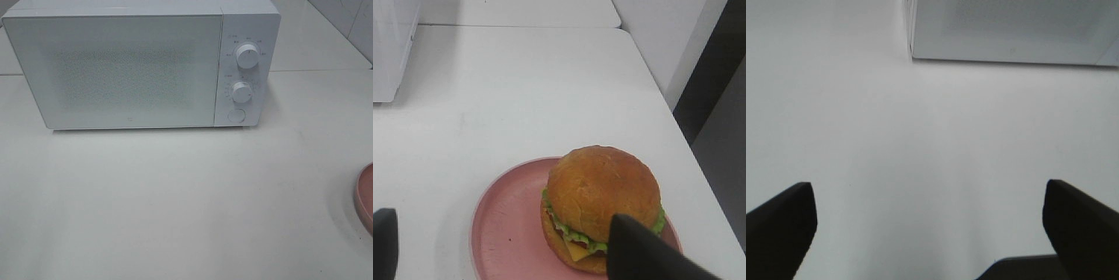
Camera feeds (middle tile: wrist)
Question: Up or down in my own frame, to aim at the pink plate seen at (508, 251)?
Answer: Down.

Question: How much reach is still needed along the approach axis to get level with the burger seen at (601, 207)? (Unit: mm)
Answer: About 169 millimeters.

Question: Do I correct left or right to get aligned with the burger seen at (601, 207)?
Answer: Right.

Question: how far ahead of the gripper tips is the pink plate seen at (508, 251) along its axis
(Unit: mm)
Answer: About 209 millimeters.

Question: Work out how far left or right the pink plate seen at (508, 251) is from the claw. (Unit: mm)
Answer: 5 millimeters to the right.

